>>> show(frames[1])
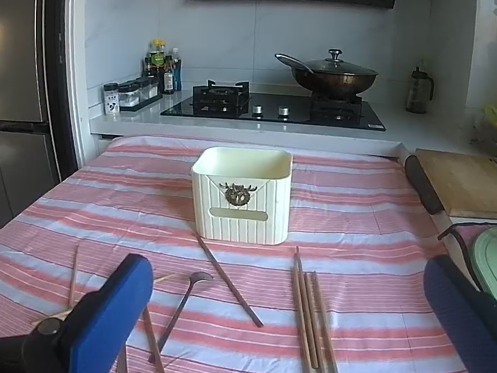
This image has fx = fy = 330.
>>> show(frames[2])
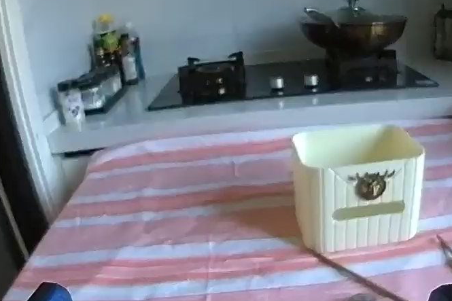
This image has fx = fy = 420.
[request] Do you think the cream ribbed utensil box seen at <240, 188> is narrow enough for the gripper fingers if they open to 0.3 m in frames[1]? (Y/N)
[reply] Y
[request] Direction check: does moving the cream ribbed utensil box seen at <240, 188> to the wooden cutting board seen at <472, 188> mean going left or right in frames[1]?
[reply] right
